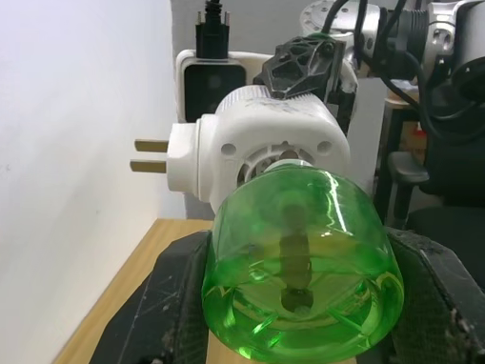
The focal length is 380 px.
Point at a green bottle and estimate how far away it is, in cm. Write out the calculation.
Pixel: (303, 288)
Edge pixels: (208, 251), (402, 284)
Size in the image = sqrt((402 - 208)^2 + (284 - 251)^2) = 197 px
Actual size: about 4.1 cm
Depth = focal length * actual size / size in the image = 380 * 4.1 / 197 = 7.9 cm
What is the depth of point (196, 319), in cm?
7.2
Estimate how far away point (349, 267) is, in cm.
7.4
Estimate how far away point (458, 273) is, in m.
0.070
